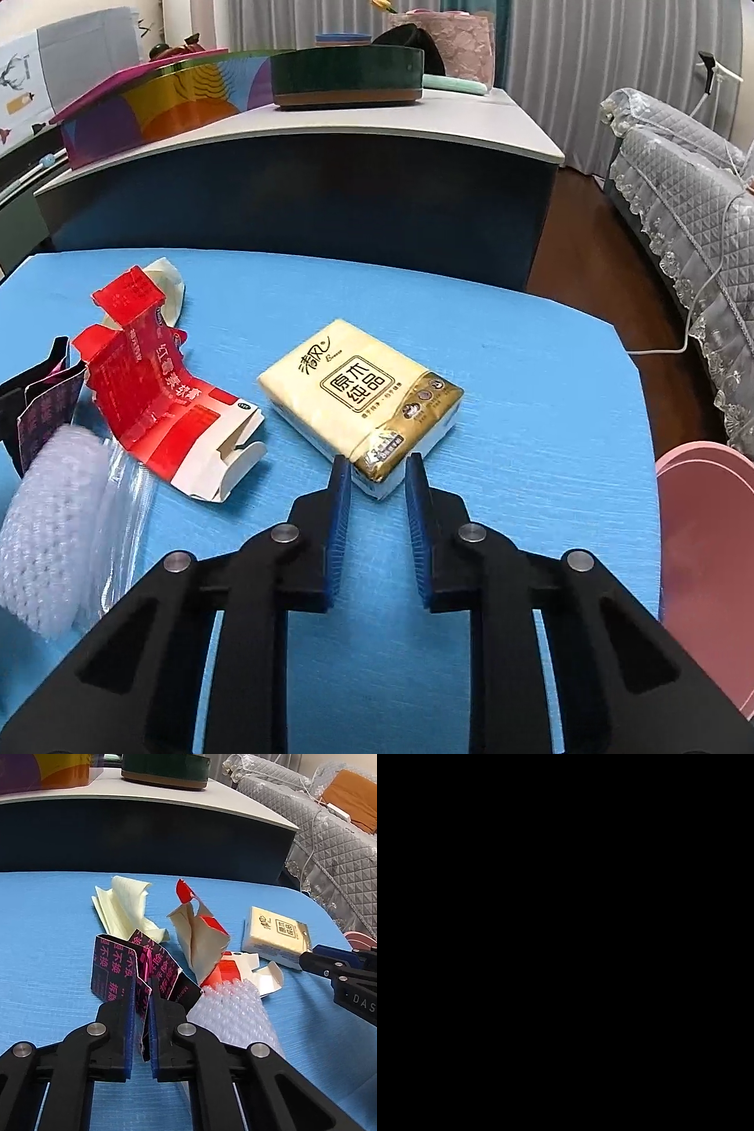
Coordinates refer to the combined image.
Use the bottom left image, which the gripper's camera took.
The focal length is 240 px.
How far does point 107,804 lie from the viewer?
212 millimetres

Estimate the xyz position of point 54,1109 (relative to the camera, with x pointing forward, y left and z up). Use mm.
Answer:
(41, 30, -42)

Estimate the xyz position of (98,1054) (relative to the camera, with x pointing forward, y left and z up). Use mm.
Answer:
(67, 27, -37)

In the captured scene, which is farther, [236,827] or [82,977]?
[236,827]

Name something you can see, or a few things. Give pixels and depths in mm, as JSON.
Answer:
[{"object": "dark counter", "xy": [103, 825], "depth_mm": 229}, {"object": "colourful box", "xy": [14, 764], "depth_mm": 163}, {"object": "green tin", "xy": [165, 766], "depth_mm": 257}, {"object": "crumpled yellow paper", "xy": [125, 909], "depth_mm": 188}]

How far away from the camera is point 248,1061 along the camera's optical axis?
0.07m

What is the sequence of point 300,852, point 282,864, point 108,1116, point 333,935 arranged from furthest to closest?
1. point 300,852
2. point 282,864
3. point 333,935
4. point 108,1116

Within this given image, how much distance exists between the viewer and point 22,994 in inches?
5.55

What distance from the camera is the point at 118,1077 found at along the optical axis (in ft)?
0.21

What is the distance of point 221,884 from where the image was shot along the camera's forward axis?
30.6cm

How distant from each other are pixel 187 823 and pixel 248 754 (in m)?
1.59

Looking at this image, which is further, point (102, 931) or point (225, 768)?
point (225, 768)

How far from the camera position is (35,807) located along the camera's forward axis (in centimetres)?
18.8

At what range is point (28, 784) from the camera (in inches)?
7.47

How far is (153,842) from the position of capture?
0.845 feet

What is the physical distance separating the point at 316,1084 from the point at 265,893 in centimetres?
25.1

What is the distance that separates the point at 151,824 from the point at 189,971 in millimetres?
168
